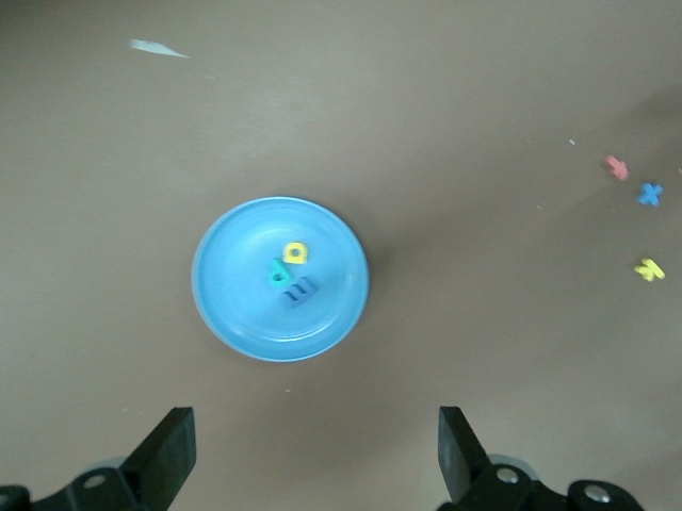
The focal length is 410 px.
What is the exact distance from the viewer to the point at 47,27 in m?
0.420

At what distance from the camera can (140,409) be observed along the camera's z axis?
52.3 centimetres

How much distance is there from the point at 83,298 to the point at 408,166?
41.3cm

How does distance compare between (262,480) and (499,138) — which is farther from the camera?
(262,480)

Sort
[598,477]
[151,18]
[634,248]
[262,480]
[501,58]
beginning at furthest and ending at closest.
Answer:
[598,477], [262,480], [634,248], [501,58], [151,18]

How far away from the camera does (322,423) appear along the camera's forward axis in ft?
1.794

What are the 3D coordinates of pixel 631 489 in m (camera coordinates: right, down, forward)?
(0.428, 0.342, 0.612)

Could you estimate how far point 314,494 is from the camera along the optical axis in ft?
1.878

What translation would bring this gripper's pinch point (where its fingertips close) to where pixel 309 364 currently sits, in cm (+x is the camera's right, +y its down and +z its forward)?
(-3.4, 7.1, 36.2)

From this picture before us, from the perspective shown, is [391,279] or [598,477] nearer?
[391,279]

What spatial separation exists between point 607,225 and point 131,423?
0.655 metres

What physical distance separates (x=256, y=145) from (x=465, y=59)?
252 millimetres

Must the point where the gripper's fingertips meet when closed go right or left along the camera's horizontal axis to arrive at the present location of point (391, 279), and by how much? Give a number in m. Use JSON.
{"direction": "right", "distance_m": 0.068}

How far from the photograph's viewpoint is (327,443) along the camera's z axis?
0.554m

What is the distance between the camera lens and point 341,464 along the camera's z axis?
0.564 metres

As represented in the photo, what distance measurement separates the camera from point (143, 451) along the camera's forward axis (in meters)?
0.118

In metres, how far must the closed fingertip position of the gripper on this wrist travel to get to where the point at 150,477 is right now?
0.066

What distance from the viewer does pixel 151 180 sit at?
0.461m

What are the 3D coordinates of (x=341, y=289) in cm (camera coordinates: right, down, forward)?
(-0.3, 3.5, 49.5)

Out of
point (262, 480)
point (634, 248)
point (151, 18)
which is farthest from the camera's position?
point (262, 480)

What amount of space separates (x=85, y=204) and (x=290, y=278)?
244 millimetres

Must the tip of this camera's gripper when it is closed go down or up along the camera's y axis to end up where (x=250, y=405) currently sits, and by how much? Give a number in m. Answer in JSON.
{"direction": "down", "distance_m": 0.126}

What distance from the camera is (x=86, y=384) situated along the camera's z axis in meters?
0.510

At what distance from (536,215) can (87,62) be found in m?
0.533

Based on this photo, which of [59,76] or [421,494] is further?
[421,494]

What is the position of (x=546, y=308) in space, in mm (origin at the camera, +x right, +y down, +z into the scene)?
(262, 62, 533)

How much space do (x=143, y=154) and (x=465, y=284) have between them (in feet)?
1.335
